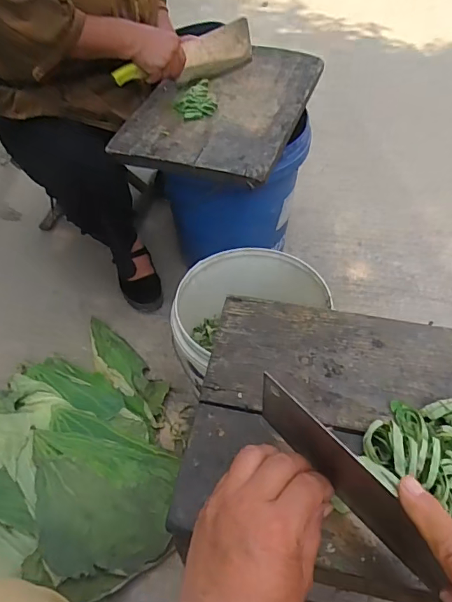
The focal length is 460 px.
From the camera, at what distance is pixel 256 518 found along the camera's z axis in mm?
292

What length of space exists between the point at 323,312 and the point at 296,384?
92 mm

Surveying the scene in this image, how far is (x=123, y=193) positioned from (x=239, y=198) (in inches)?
9.59

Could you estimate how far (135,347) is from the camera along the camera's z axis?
1.041m

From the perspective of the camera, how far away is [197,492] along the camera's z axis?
0.372 metres

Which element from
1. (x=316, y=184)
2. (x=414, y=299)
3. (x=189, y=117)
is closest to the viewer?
(x=189, y=117)

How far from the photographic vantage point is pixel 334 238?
49.02 inches

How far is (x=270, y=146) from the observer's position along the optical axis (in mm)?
805

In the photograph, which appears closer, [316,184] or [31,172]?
[31,172]

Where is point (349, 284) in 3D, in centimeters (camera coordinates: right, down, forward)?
(31.6, -4.3, 116.8)

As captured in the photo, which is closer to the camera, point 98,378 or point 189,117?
point 189,117

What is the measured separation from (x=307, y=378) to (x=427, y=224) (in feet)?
3.389

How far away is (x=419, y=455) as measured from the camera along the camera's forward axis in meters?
0.369

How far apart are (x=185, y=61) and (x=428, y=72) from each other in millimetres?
1427

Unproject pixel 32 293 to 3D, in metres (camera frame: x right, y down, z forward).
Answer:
(-0.474, -0.019, 1.119)

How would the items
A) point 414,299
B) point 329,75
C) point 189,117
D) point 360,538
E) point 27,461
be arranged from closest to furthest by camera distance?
point 360,538 → point 27,461 → point 189,117 → point 414,299 → point 329,75

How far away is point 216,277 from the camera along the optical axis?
83.4 cm

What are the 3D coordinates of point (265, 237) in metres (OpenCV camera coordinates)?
(0.091, -0.149, 1.063)

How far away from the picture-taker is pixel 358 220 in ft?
4.321

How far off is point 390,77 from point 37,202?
1.378 m

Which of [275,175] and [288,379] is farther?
[275,175]

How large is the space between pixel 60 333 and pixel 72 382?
15.9 centimetres

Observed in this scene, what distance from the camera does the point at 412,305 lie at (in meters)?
1.125
